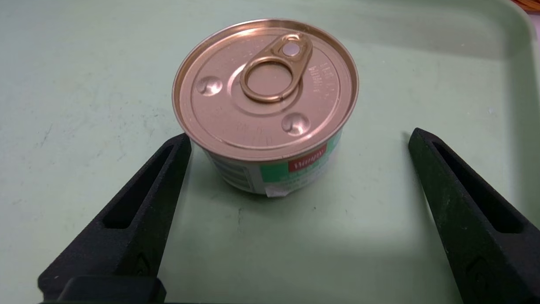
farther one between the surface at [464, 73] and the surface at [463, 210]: surface at [464, 73]
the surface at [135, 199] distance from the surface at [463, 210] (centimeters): 9.6
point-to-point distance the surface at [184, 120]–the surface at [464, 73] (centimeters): 13.2
